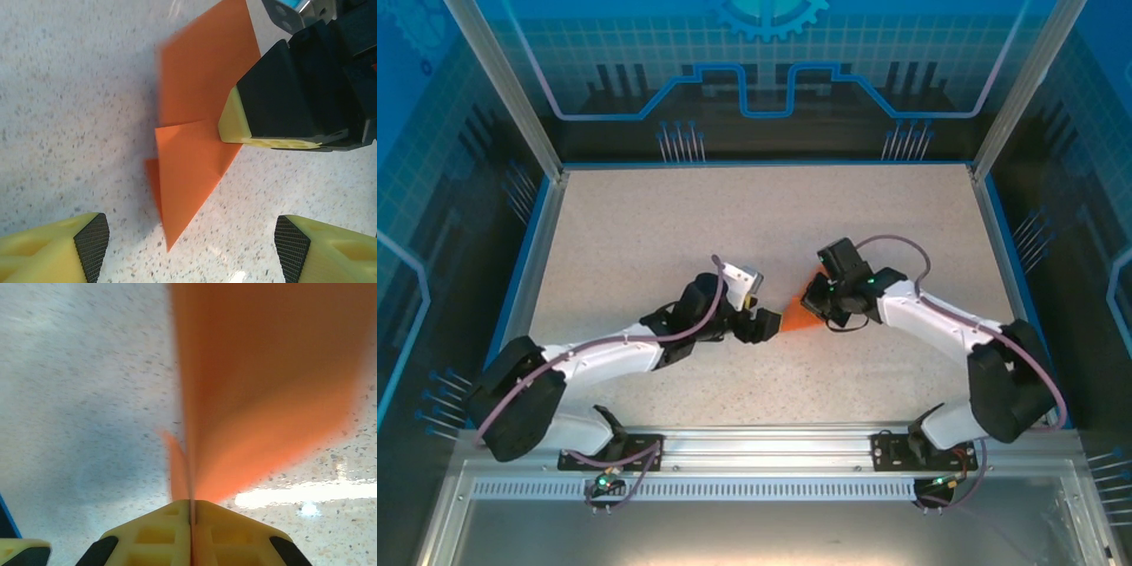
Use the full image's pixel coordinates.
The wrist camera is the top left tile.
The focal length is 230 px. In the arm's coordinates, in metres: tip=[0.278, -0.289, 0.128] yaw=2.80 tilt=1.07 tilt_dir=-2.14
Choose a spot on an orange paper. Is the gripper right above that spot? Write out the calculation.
Orange paper: at (194, 171)
Spot straight below the gripper: (136, 253)
Offset right in the picture ≈ 0.027 m
Offset up in the picture ≈ 0.053 m
Picture right, in the arm's axes = (cos(yaw), sin(yaw)) = (cos(2.80), sin(2.80)) = (-0.942, 0.335)
Picture up, in the arm's axes = (-sin(yaw), cos(yaw)) = (-0.335, -0.942)
Move = offset right × picture right + offset up × picture up = 0.027 × (-0.942, 0.335) + 0.053 × (-0.335, -0.942) = (-0.043, -0.041) m
New position = tip + move = (0.278, -0.289) + (-0.043, -0.041) = (0.235, -0.330) m
Length of the move = √((-0.043)² + (-0.041)²) = 0.059 m
Lined up (within 0.02 m)? 0.059 ≥ 0.02, so no
